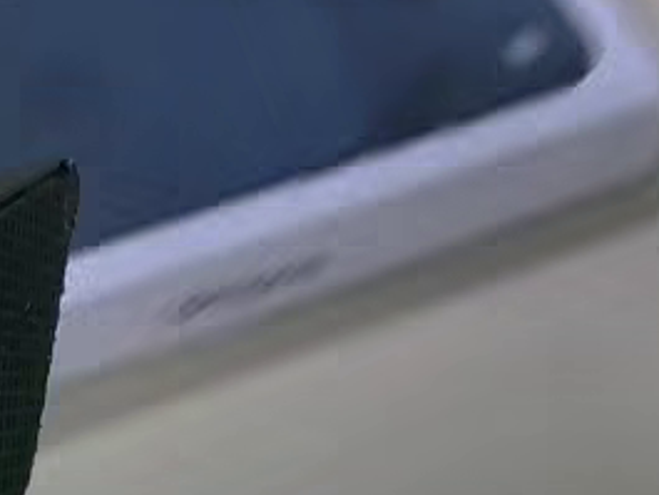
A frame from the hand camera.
> Could you estimate how far the surface at (x=508, y=88) is from the camera?
Around 17.6cm.
> How far does the surface at (x=396, y=297) lie from the point of view of this shot?
That's 17.9cm.
> Can you tell how far the surface at (x=272, y=381) is from the camera?
About 16.9cm.
> Along the viewing direction, how far away is the surface at (x=496, y=31)?
Estimated at 18.3cm.
> how far between the surface at (x=496, y=31) and the surface at (x=262, y=354)
Close to 7.4cm.
